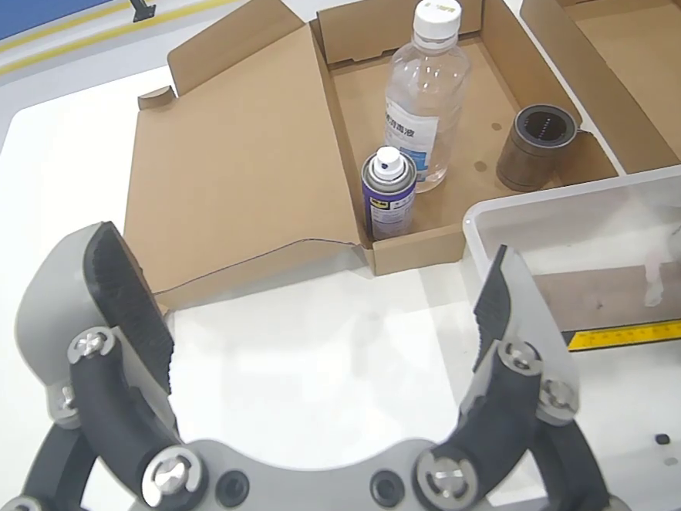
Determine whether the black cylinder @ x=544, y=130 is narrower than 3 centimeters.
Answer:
No
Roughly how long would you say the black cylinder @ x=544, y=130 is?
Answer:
3.3 inches
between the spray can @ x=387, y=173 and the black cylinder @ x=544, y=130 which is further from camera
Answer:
The black cylinder
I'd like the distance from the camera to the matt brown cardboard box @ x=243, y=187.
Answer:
15.1 inches
